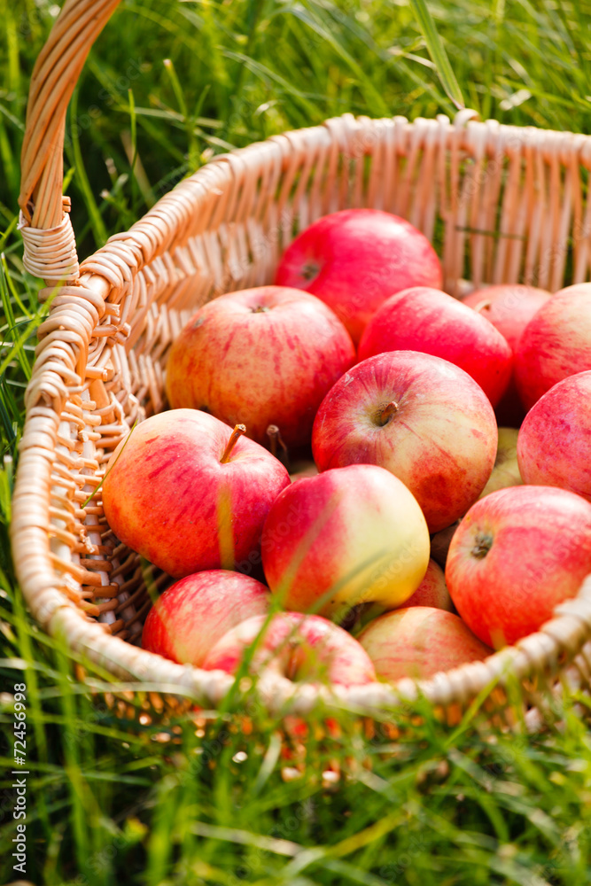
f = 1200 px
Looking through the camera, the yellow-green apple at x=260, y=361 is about 46.1 cm away.
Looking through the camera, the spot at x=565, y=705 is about 34.6 cm away.
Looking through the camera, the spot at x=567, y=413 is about 40.7 cm away.
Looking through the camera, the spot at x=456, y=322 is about 45.6 cm away.
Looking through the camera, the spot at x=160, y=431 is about 42.5 cm away.
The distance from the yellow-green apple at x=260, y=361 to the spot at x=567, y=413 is 12.1 cm.
